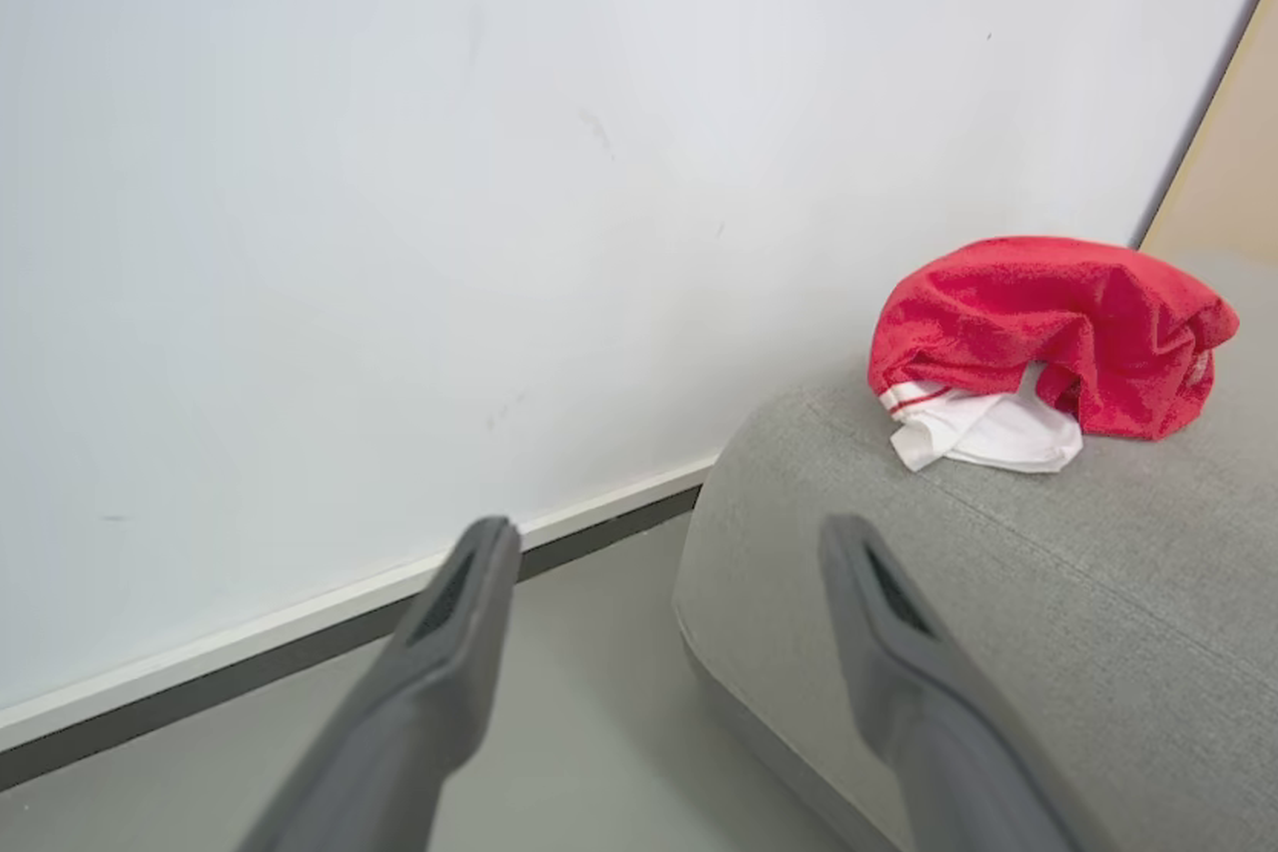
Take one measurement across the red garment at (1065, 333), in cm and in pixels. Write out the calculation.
True size ~ 20.0 cm
Opposite edges: (881, 313), (1209, 350)
Size in the image = sqrt((1209 - 881)**2 + (350 - 313)**2) = 330 px
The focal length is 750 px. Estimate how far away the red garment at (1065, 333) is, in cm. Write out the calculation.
Depth = focal length * true size / size in the image = 750 * 20.0 / 330 = 45.5 cm
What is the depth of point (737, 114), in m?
0.637
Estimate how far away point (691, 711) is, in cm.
66.9
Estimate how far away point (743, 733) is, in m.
0.577
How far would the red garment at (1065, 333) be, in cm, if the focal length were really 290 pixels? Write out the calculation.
Depth = focal length * true size / size in the image = 290 * 20.0 / 330 = 17.6 cm
